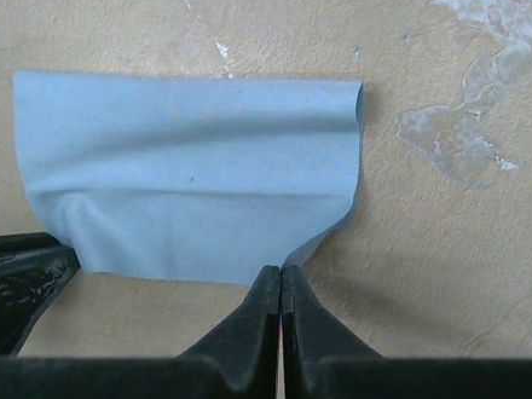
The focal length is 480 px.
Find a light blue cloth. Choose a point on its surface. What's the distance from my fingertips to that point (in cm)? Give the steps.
Where the fingertips would meet: at (281, 275), depth ~ 15.0 cm
Light blue cloth: at (186, 179), depth ~ 17.4 cm
Forward = object depth - fingertip depth = 17.4 - 15.0 = 2.4 cm
Right of the fingertips ~ -3.5 cm
Down from the fingertips ~ -3.3 cm
Total distance = sqrt(forward**2 + right**2 + down**2) = sqrt(2.4**2 + (-3.5)**2 + (-3.3)**2) = 5.4 cm
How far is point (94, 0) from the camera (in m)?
0.170
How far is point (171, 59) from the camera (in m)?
0.167
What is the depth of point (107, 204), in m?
0.187
